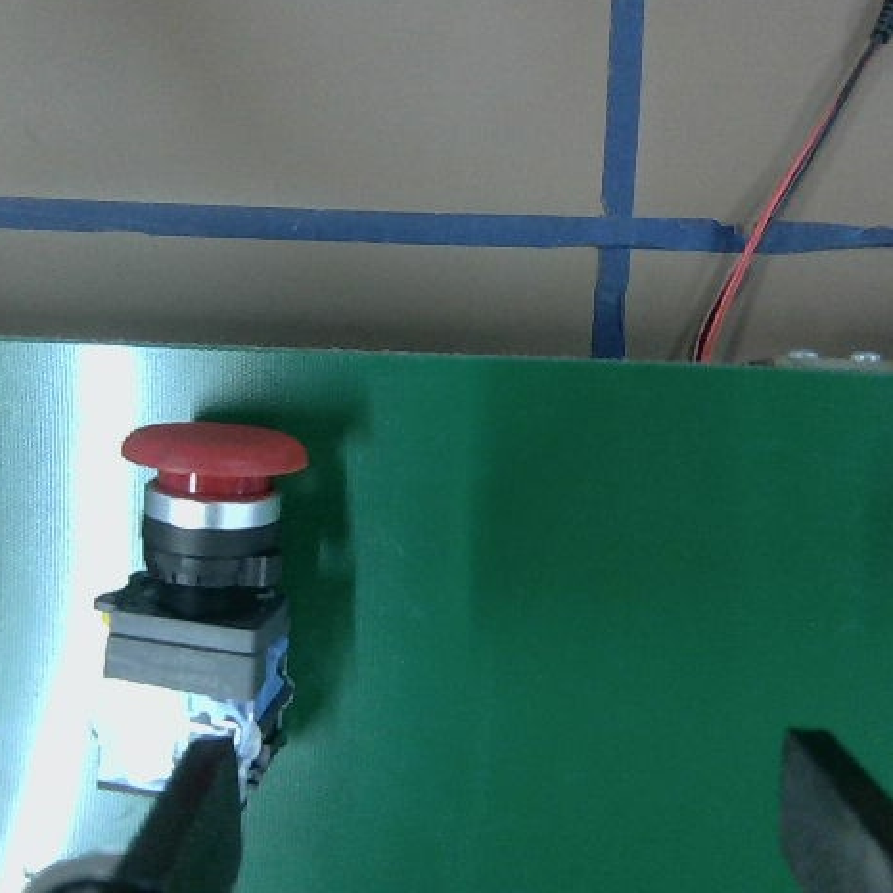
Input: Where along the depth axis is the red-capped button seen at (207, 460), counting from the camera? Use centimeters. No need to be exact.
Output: I'd say 19cm.
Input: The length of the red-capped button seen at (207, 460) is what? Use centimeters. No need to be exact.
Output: close to 4cm
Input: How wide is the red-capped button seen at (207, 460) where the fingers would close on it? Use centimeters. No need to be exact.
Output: About 2cm across.
